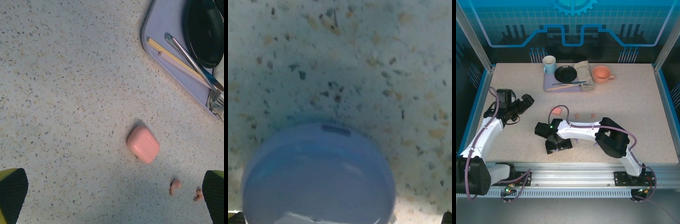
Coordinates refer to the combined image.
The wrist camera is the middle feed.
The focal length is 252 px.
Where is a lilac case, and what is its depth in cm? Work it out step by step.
Position in the image: (319, 191)
Edge pixels: (242, 191), (394, 191)
Apparent span = 394 − 242 = 152 px
Actual span ≈ 5.0 cm
Distance = focal length × actual span ÷ apparent span = 252 × 5.0 ÷ 152 = 8.3 cm
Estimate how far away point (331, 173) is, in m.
0.08
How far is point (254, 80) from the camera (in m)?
0.08
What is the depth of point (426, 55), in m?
0.07
